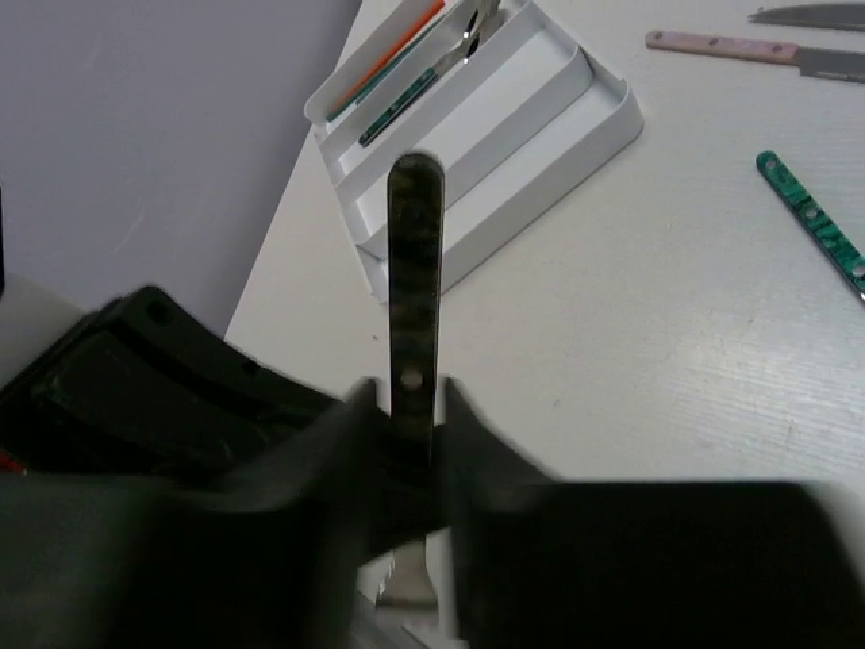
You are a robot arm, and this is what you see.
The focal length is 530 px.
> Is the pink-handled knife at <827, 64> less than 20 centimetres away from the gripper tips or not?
no
